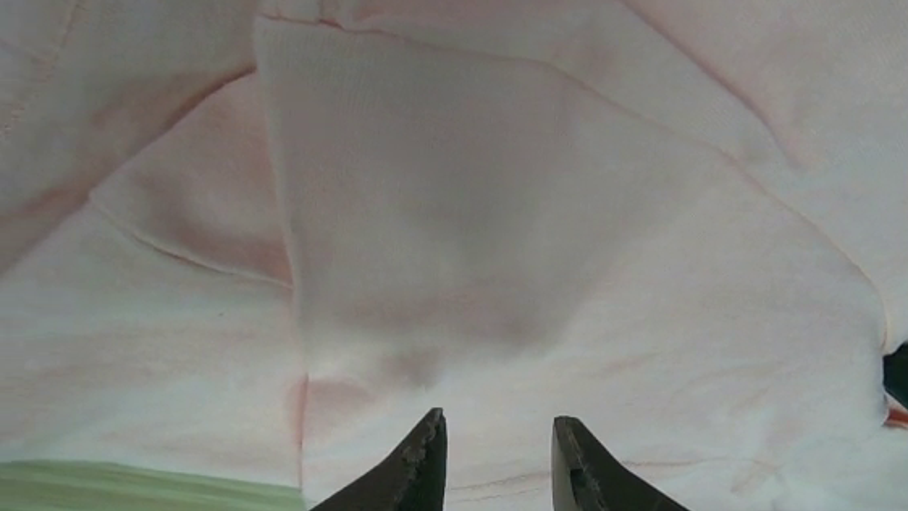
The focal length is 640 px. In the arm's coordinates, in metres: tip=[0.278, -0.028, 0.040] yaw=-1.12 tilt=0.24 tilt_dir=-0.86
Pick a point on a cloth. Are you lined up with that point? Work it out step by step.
Cloth: at (323, 198)
Going straight down, the gripper lands at: (482, 352)
Error right in the image ≈ -0.030 m
Error up in the image ≈ 0.053 m
Image right, in the arm's axes = (cos(yaw), sin(yaw)) = (cos(-1.12), sin(-1.12)) = (0.436, -0.900)
Image up, in the arm's axes = (-sin(yaw), cos(yaw)) = (0.900, 0.436)
Move = error right × image right + error up × image up = -0.030 × (0.436, -0.900) + 0.053 × (0.900, 0.436) = (0.035, 0.050) m
Goal = tip + move = (0.278, -0.028) + (0.035, 0.050) = (0.313, 0.022) m
Distance to move = √(0.035² + 0.050²) = 0.061 m
Lined up (within 0.02 m)? 0.061 ≥ 0.02, so no
